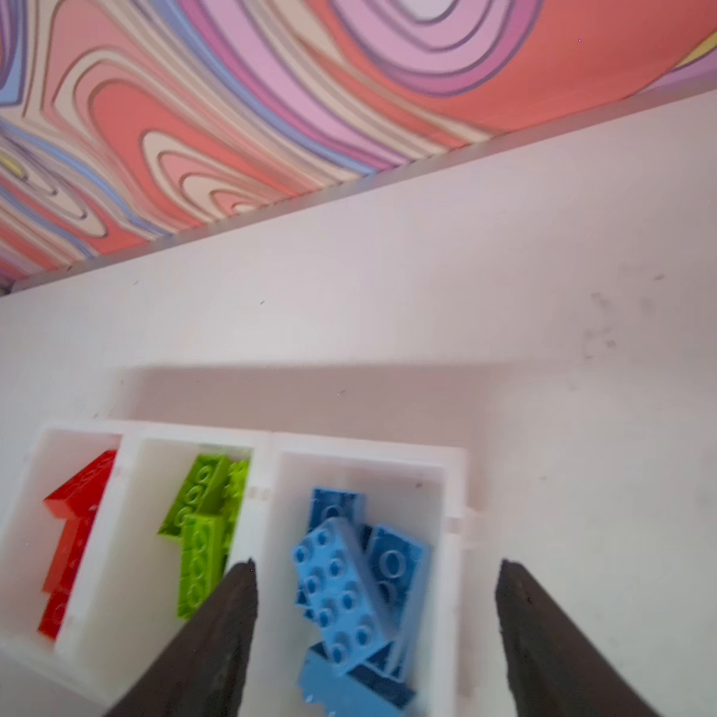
From the camera's view, which side of the blue lego at [352, 613] faces away from the lime green lego at [204, 529], left or right, so a sideways reach there won't hit the lime green lego at [204, 529]?
right

Suppose a coordinate system puts the lime green lego at [204, 529] at a lower x than the blue lego at [352, 613]. Toward which image side, left or right, does x increase?
right

